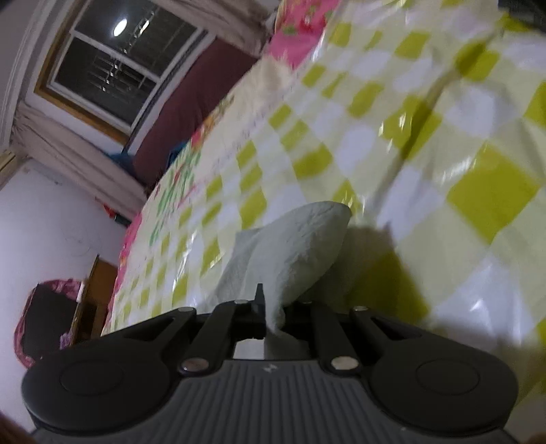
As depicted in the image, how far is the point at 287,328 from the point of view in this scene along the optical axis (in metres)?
0.087

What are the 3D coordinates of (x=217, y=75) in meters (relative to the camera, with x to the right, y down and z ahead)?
(-0.406, -1.196, 1.690)

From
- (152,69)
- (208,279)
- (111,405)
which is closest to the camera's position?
(111,405)

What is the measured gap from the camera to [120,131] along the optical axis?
2.109 m

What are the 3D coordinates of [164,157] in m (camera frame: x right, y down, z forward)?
(-0.956, -0.649, 2.110)

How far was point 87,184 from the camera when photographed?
2.046m

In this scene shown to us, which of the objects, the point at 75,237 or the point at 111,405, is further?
the point at 75,237

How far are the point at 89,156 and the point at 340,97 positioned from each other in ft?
8.276

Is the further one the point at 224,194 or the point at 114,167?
the point at 114,167

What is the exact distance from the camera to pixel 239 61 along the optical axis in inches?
64.06

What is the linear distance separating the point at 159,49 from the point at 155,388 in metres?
2.509

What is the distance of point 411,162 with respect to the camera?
7.06 inches

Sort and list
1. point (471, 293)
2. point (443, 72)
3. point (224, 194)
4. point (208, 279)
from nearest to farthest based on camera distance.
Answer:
point (471, 293) → point (443, 72) → point (208, 279) → point (224, 194)

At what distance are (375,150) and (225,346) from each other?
0.693 ft

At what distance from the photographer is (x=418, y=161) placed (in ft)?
0.568

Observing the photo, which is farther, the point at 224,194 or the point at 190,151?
the point at 190,151

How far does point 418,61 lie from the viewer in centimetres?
19.9

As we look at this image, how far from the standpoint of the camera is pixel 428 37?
0.191 metres

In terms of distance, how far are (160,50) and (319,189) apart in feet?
7.684

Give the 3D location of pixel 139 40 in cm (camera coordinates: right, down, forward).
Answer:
(-117.7, -169.4, 158.5)

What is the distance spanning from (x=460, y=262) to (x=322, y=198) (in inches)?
6.23

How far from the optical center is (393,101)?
0.703 feet

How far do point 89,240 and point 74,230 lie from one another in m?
0.191
